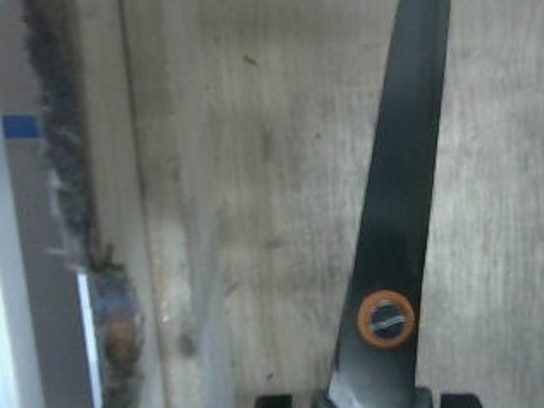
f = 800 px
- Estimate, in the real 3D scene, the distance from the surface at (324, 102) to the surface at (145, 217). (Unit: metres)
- 0.060m
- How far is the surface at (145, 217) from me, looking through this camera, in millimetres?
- 190mm
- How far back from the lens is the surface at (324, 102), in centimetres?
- 21.7cm
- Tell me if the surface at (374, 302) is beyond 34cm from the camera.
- no
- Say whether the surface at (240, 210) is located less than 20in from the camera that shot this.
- yes
